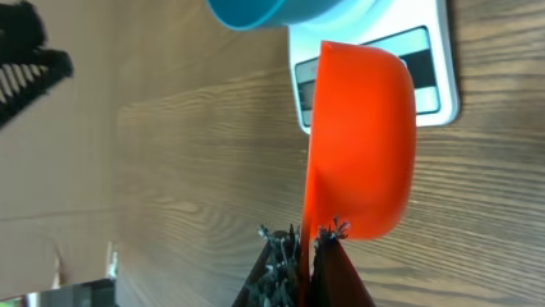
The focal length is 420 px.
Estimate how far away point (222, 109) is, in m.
0.517
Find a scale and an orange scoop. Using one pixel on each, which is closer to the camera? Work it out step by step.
Scale: at (389, 18), depth: about 28.1 cm
Orange scoop: at (364, 127), depth: about 10.5 cm
Depths: 10.5 < 28.1
Answer: orange scoop
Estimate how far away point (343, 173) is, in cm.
10.3
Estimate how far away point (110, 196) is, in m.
0.911
